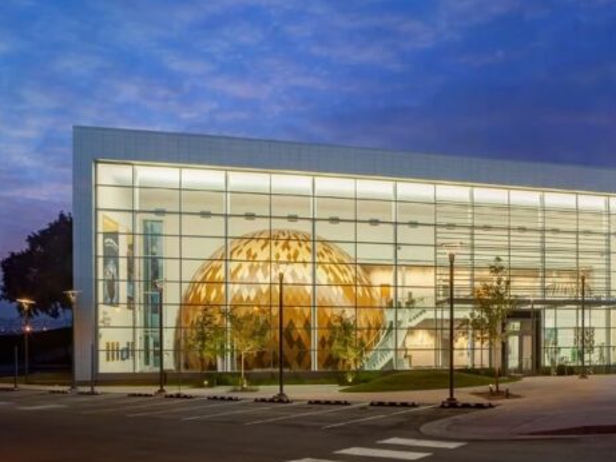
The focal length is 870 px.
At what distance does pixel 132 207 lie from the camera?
167 ft

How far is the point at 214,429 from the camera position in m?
22.6

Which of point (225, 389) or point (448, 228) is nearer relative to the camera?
point (225, 389)

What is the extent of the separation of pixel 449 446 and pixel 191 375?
3509cm

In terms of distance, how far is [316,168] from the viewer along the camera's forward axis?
177ft

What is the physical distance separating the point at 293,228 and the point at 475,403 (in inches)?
1062

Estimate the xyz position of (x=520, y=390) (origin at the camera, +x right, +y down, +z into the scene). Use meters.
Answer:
(8.35, 6.27, 34.41)

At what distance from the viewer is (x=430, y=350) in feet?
188

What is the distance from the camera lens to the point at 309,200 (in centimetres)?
5442

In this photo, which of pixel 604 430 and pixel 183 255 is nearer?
pixel 604 430

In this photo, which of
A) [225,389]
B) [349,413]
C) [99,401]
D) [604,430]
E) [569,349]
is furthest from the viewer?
[569,349]

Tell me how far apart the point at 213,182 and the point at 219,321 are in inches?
339

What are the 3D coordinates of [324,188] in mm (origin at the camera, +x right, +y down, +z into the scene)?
(1009, -2655, 54896)

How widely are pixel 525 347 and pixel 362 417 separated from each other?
36111 millimetres

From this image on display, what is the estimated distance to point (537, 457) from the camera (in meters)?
15.6

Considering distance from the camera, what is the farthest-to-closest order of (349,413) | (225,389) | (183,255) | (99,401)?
1. (183,255)
2. (225,389)
3. (99,401)
4. (349,413)

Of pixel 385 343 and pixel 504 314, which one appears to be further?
pixel 385 343

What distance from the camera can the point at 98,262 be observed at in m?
49.7

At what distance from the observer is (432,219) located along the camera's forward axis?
5748cm

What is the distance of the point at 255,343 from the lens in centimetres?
4742

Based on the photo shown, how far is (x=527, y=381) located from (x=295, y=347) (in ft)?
52.0

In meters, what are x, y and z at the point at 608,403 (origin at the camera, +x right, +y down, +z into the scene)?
(8.63, 4.96, 25.16)

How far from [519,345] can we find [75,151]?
1241 inches
